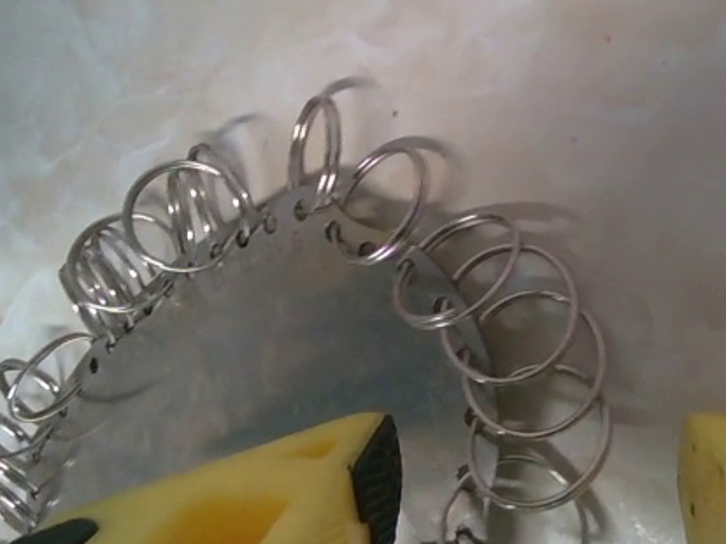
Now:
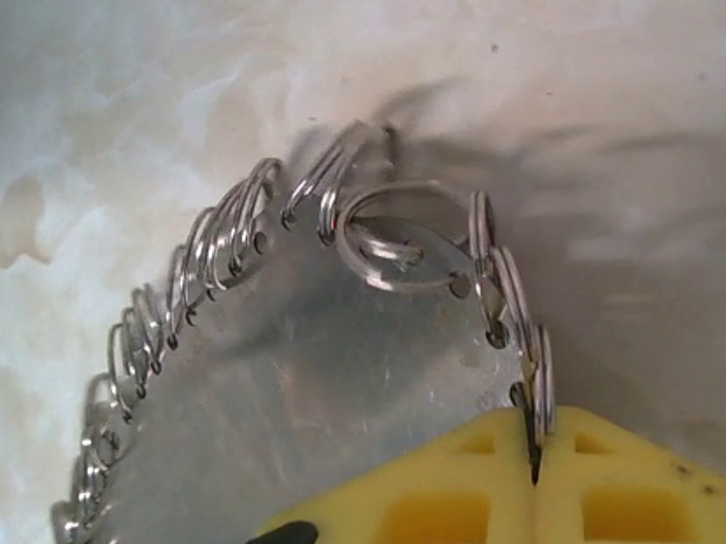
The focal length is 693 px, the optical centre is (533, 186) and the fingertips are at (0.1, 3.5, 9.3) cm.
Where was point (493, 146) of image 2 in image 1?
[396, 202]
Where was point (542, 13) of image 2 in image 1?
[435, 81]
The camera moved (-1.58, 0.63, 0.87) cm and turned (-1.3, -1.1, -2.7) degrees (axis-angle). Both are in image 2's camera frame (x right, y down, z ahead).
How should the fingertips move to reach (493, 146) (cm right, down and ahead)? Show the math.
Match in image 1: (396, 202)
Lens distortion: small
Without the rotation = (396, 202) rotated by (1.3, 1.1, 2.7) degrees = (410, 180)
Shift in x = 410 - 493 = -83 px
Pixels from centre = 410 - 533 = -123 px
Depth = (focal length * move right - pixels from centre * move ahead) / shift = (693 * (-1.58) - (-123) * 0.87) / (-83) = (-1094.94 - (-107.01)) / (-83) = -987.93 / (-83) = 11.9 cm
Right of the camera = (x - centre x) * depth / focal length = (493 - 533) * 11.9 / 693 = -0.7 cm
Down from the camera = (y - centre y) * depth / focal length = (146 - 186) * 11.9 / 693 = -0.7 cm
Offset = (right, down, depth) - fingertips = (-0.7, -0.7, 11.9) - (0.1, 3.5, 9.3) = (-0.8, -4.2, 2.6) cm
Between the fingers? no
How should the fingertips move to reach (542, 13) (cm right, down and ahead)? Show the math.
Match in image 1: (435, 81)
Lens distortion: small
Without the rotation = (435, 81) rotated by (1.3, 1.1, 2.7) degrees = (454, 61)
Shift in x = 454 - 542 = -88 px
Pixels from centre = 454 - 533 = -79 px
Depth = (focal length * move right - pixels from centre * move ahead) / shift = (693 * (-1.58) - (-79) * 0.87) / (-88) = (-1094.94 - (-68.73)) / (-88) = -1026.21 / (-88) = 11.7 cm
Right of the camera = (x - centre x) * depth / focal length = (542 - 533) * 11.7 / 693 = 0.2 cm
Down from the camera = (y - centre y) * depth / focal length = (13 - 186) * 11.7 / 693 = -2.9 cm
Offset = (right, down, depth) - fingertips = (0.2, -2.9, 11.7) - (0.1, 3.5, 9.3) = (0.1, -6.4, 2.4) cm
Between the fingers? no
